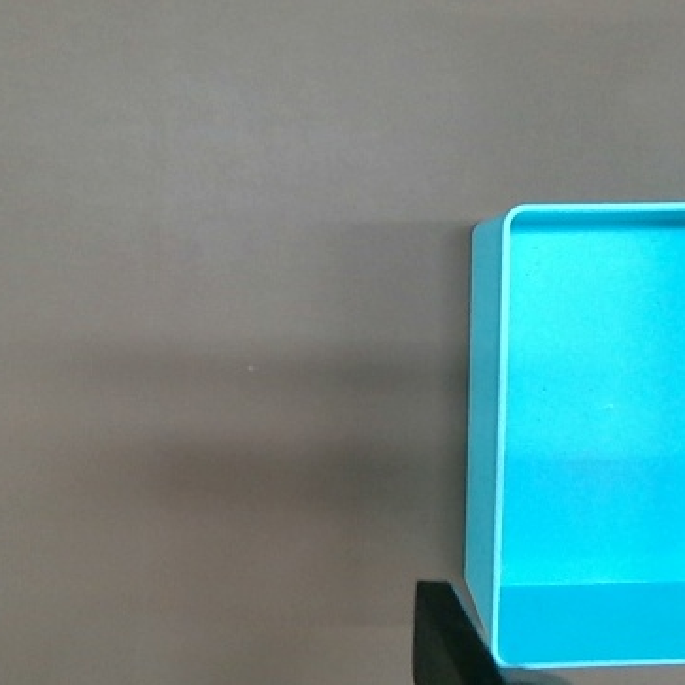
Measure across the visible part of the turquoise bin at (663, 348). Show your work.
Physical size: about 33.5 cm
Edge pixels: (660, 204), (660, 663)
Size in the image = 663 - 204 = 459 px
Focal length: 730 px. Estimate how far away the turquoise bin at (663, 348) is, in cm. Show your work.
Distance from the camera = focal length * physical size / size in the image = 730 * 33.5 / 459 = 53.3 cm
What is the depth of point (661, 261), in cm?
56.7
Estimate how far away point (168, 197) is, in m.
0.563
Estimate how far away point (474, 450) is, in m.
0.560
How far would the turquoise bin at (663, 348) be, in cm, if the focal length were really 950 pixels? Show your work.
Distance from the camera = focal length * physical size / size in the image = 950 * 33.5 / 459 = 69.3 cm
